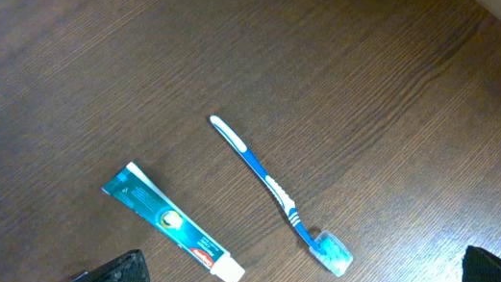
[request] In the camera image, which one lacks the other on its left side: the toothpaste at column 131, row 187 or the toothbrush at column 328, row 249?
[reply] the toothpaste
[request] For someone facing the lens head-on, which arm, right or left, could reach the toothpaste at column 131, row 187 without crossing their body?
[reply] right
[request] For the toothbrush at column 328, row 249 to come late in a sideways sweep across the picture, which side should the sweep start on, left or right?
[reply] left
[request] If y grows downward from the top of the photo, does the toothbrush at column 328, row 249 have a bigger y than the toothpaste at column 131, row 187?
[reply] yes
